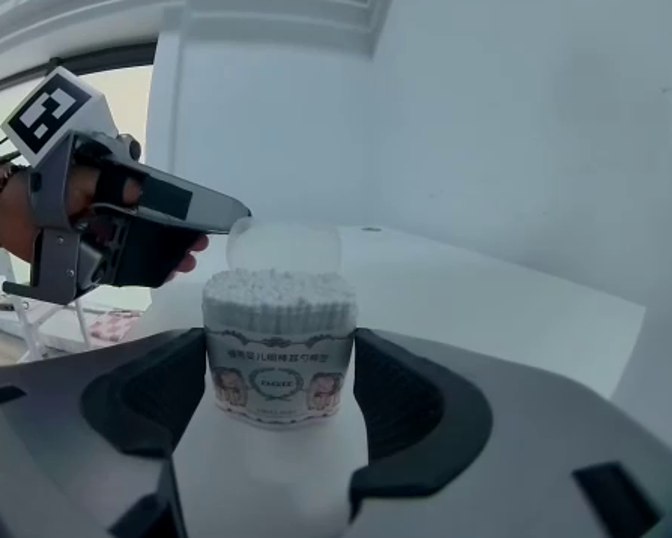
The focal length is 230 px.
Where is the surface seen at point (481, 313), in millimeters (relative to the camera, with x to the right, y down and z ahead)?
(169, 56, 258)

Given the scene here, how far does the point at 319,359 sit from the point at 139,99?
1499 millimetres

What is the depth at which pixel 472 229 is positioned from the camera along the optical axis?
1.938 feet

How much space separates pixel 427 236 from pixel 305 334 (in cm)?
75.1

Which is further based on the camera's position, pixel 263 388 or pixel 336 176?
pixel 336 176

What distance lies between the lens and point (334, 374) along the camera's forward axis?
0.313ft

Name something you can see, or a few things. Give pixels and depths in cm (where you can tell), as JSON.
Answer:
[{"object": "cotton swab container", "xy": [278, 367], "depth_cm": 8.4}, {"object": "lid", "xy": [286, 248]}]

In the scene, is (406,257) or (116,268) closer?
(116,268)

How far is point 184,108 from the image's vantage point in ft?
2.137

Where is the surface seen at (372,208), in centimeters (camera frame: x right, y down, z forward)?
(17.4, -27.8, 104.6)

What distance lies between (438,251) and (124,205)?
55.8cm

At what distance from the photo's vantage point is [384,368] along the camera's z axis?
3.16 inches

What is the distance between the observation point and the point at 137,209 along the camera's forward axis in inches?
3.76

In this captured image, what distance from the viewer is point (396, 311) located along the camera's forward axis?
263 mm

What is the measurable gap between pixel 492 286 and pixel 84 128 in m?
0.473

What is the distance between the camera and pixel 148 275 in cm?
14.7

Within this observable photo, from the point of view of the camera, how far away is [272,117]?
79.7cm
